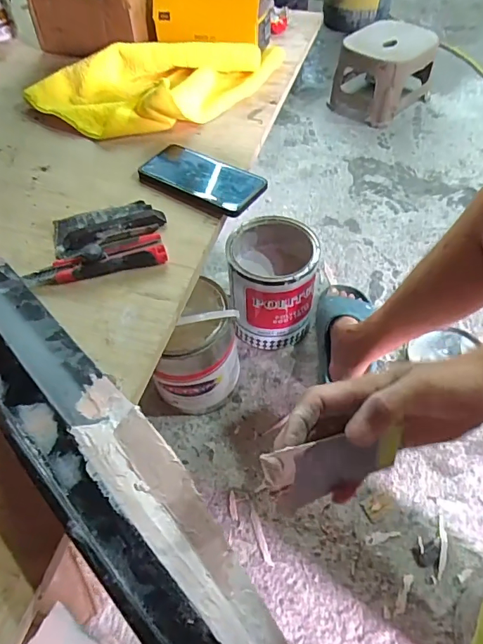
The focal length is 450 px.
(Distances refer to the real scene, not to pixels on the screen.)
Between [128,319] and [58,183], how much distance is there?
265 millimetres

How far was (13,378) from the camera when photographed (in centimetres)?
40.0

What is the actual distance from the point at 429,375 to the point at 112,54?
0.72 metres

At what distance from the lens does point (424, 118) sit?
1.38 meters

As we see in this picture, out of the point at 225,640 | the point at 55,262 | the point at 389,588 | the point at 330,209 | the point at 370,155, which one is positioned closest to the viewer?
the point at 225,640

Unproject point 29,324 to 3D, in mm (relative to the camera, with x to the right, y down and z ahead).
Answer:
(-210, 2, 444)

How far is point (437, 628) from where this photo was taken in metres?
0.65

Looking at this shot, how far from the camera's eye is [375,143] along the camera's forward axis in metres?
1.31

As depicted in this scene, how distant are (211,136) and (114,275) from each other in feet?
0.95

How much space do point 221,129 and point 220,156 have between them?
0.176 feet

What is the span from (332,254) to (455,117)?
28.15 inches

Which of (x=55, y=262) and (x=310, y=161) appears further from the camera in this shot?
(x=310, y=161)

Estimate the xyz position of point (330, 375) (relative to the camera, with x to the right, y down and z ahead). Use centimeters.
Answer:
(15.8, 9.3, 81.3)

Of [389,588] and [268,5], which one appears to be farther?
[268,5]

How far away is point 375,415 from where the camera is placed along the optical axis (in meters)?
0.28

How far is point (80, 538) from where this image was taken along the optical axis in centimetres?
29.7

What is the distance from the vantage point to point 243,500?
0.75 meters

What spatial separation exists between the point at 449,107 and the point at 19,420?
152.6 centimetres

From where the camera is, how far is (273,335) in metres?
0.88

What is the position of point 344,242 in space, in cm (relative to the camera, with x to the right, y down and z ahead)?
(24.3, -19.0, 108.1)

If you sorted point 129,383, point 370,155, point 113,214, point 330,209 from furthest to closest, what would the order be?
1. point 370,155
2. point 330,209
3. point 113,214
4. point 129,383

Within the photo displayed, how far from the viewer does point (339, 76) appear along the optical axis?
4.662 ft

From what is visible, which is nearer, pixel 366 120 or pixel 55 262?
pixel 55 262
